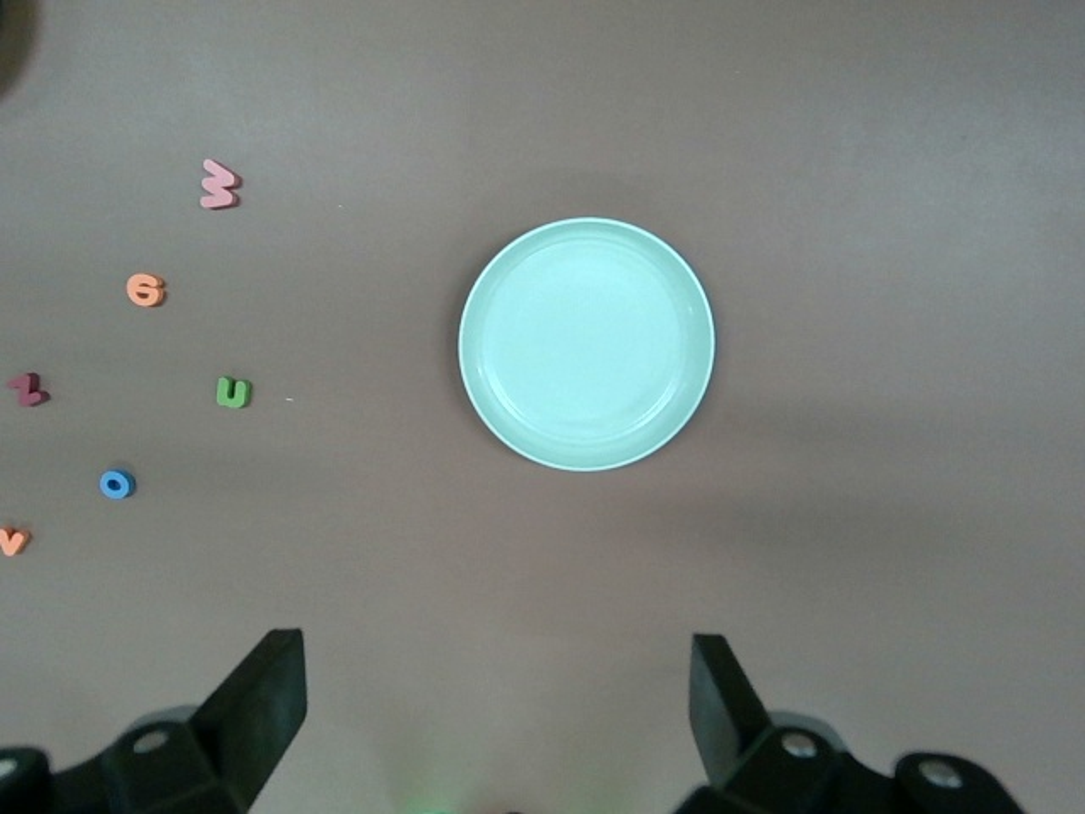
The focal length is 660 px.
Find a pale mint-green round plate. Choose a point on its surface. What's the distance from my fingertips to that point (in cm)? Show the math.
Where the fingertips would meet: at (503, 648), depth ≈ 16.4 cm
Pale mint-green round plate: at (585, 329), depth ≈ 52.6 cm
Ahead = object depth - fingertip depth = 52.6 - 16.4 = 36.2 cm
Right of the fingertips ≈ 4.2 cm
Down from the fingertips ≈ -12.4 cm
Straight-line distance = √(ahead² + right² + down²) = √(36.2² + 4.2² + (-12.4)²) = 38.5 cm
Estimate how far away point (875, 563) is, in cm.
57.8
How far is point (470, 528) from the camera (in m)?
0.57
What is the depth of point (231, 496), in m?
0.57
